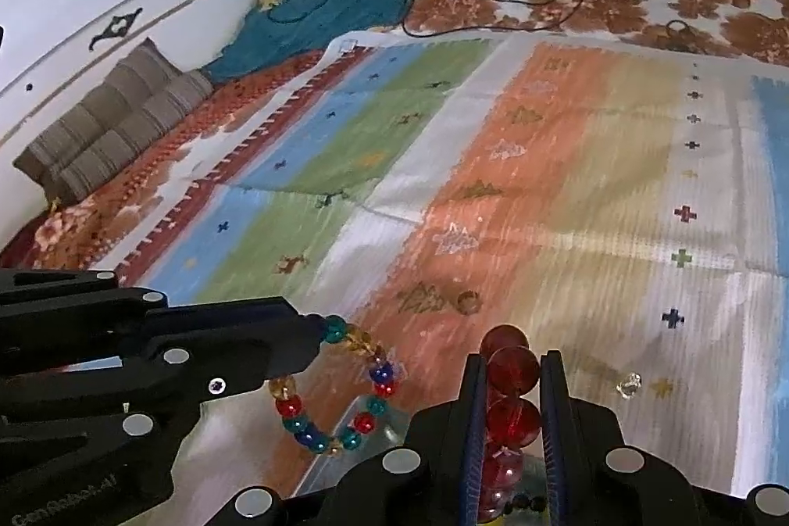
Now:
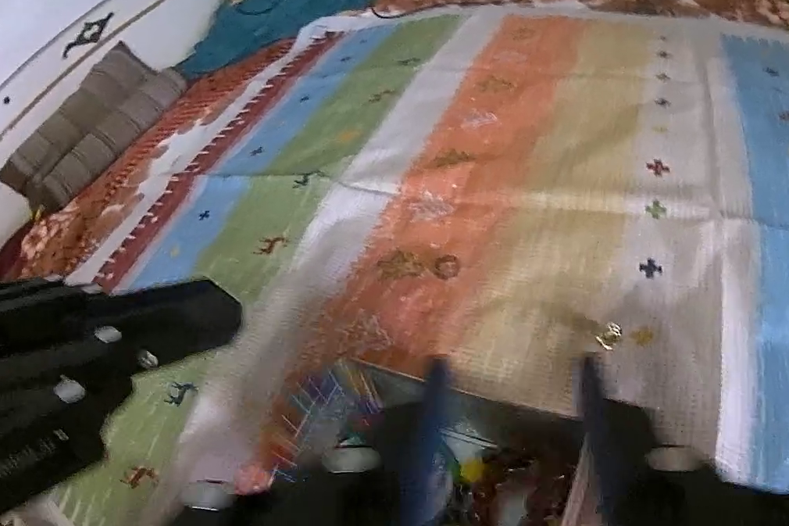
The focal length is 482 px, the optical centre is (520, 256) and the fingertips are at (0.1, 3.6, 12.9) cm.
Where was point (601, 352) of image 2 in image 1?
[620, 401]
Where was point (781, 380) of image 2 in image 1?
out of view
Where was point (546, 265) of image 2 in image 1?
[570, 309]
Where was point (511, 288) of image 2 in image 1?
[533, 330]
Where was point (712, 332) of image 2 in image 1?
[731, 387]
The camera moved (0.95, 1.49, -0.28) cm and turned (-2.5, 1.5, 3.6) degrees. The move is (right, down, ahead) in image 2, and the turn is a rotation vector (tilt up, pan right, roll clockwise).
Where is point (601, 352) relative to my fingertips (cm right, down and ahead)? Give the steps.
Match in image 1: (620, 401)
Lens distortion: too large to triangulate
Depth ~ 30.3 cm
Right of the camera ~ 5.2 cm
Down from the camera ~ 6.2 cm
From the fingertips = (right, down, depth) - fingertips = (5.2, 6.2, 30.3) - (0.1, 3.6, 12.9) = (5.1, 2.6, 17.4) cm
Is that point where the fingertips would close? no
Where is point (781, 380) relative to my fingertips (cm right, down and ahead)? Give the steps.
Match in image 1: out of view, so can't triangulate
Depth ~ 26.9 cm
Right of the camera ~ 16.7 cm
Down from the camera ~ 7.9 cm
From the fingertips = (right, down, depth) - fingertips = (16.7, 7.9, 26.9) - (0.1, 3.6, 12.9) = (16.6, 4.3, 14.0) cm
Is that point where the fingertips would close? no
